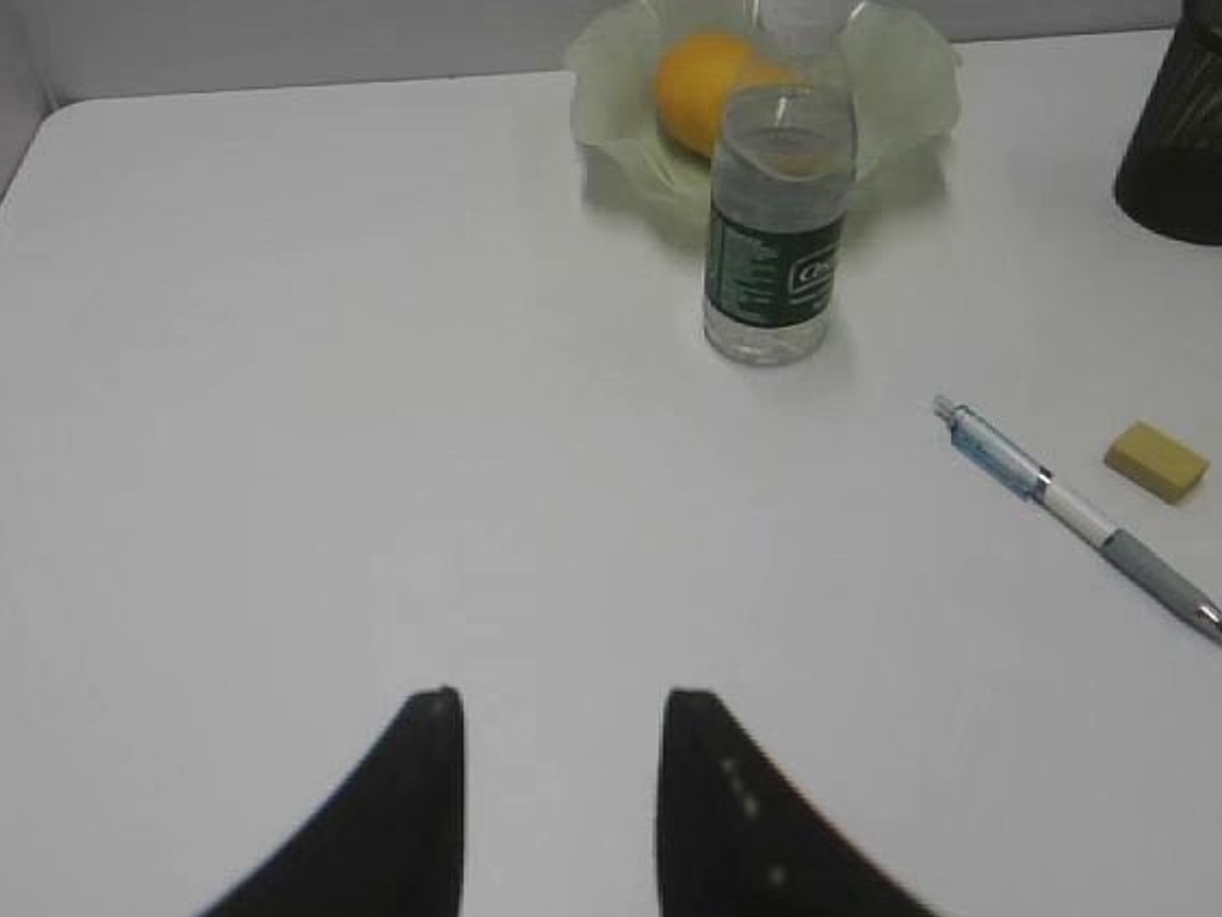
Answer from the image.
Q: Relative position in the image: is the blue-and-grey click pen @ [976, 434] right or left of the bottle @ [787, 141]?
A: right
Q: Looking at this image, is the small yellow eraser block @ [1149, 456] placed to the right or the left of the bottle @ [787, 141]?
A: right
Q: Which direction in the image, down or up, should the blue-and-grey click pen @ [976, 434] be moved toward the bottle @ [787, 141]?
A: up
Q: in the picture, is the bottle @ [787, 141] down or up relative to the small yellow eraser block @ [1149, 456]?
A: up
